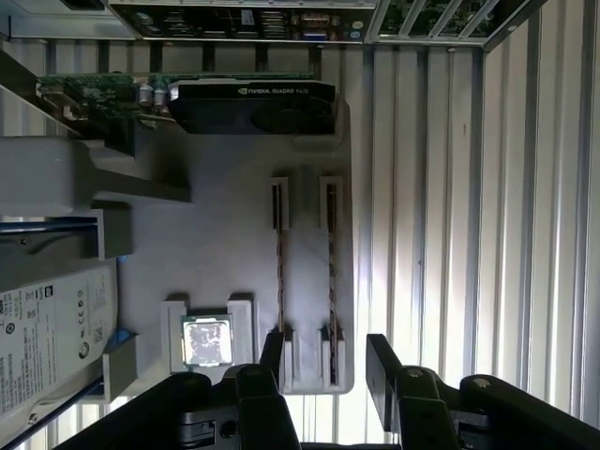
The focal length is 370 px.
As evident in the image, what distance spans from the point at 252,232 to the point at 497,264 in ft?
0.600

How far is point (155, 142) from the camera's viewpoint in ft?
0.869

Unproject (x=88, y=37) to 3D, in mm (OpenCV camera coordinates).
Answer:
(-153, -138, 264)

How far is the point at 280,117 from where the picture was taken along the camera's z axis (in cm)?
21.6

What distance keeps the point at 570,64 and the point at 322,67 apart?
7.14 inches

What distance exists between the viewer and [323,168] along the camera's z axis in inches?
10.41

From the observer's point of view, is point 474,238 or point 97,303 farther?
point 474,238

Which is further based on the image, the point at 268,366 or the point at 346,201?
the point at 346,201

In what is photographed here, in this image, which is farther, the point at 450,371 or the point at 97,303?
the point at 450,371

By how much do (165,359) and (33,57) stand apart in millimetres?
242

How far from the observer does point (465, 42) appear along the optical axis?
10.03 inches

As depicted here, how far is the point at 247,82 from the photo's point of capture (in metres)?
0.191

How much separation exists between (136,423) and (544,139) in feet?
1.007

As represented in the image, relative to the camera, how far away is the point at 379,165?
0.887 feet

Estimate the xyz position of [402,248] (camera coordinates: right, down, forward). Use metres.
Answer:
(0.075, 0.015, 0.273)

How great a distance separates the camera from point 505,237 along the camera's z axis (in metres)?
0.273

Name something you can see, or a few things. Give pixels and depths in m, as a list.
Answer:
- twin [279, 263]: 0.262 m
- CPU [207, 340]: 0.260 m
- grey tray [226, 216]: 0.266 m
- hard drive [47, 320]: 0.197 m
- ram [330, 272]: 0.268 m
- card [254, 104]: 0.196 m

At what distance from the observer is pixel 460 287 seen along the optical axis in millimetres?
275
